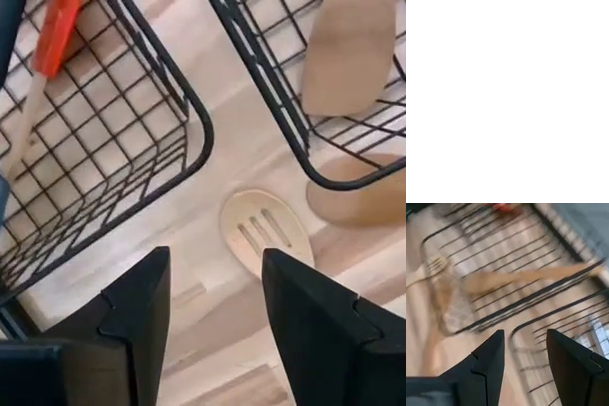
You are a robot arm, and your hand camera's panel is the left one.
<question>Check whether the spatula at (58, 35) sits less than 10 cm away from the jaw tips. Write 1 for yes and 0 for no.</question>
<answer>0</answer>
